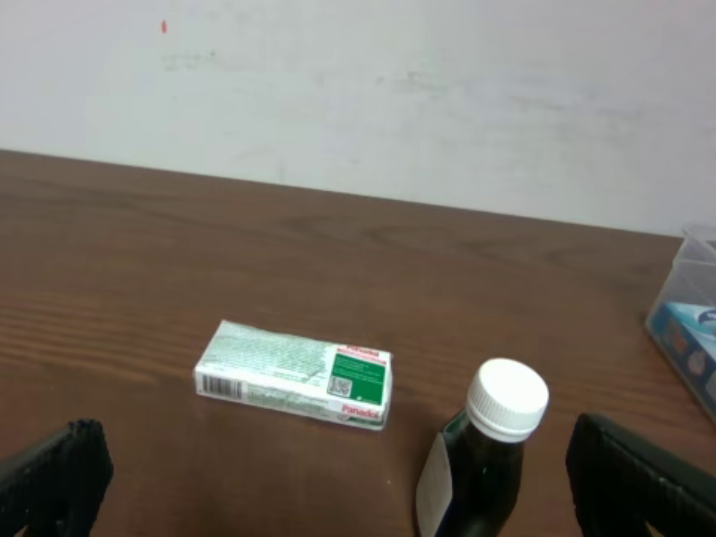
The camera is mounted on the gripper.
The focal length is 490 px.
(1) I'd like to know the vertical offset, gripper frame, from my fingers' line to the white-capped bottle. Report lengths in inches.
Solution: 4.1 in down
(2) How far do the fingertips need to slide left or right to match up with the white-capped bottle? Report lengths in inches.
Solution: 2.4 in to the right
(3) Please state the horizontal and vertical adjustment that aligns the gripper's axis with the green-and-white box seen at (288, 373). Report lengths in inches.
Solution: 1.0 in to the left, 4.7 in down
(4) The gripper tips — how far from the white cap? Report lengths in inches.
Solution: 4.9 in
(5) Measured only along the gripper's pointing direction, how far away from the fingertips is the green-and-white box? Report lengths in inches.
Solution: 6.8 in
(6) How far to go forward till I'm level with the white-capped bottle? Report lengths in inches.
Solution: 3.0 in
